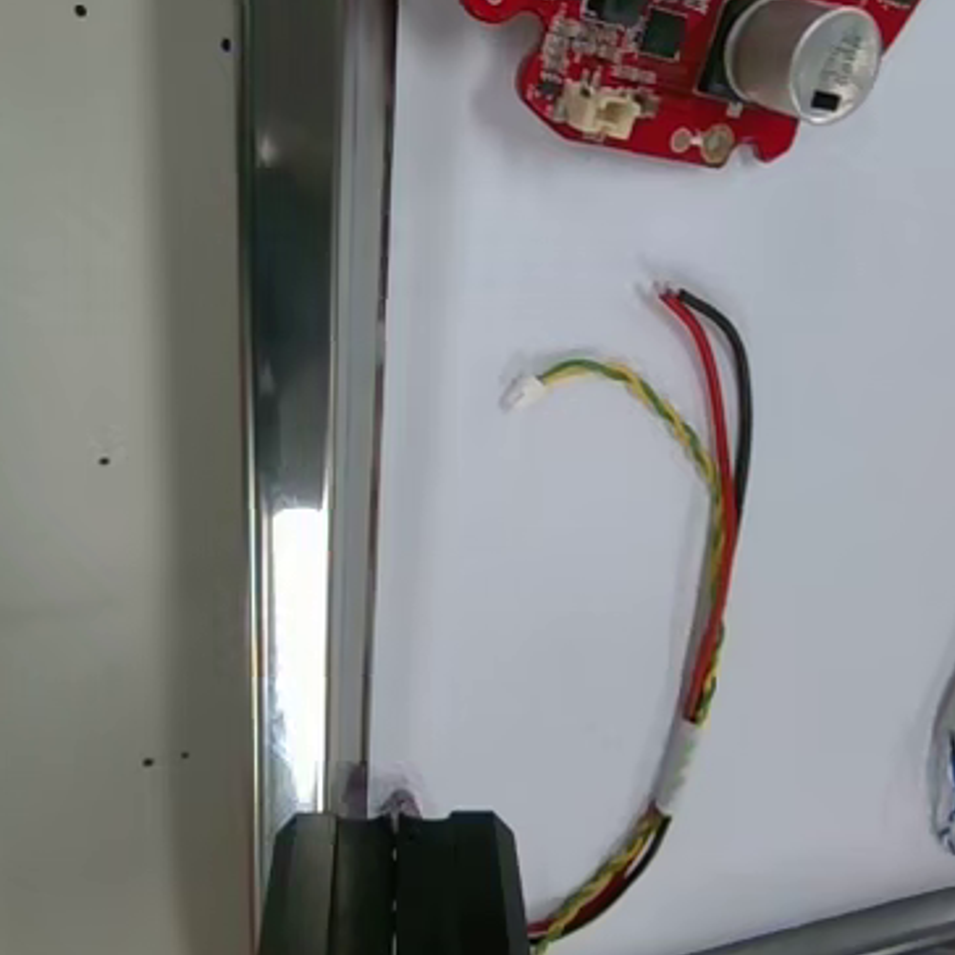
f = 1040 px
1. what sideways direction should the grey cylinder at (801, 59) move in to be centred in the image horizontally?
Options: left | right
left
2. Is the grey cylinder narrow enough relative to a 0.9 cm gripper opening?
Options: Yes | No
No
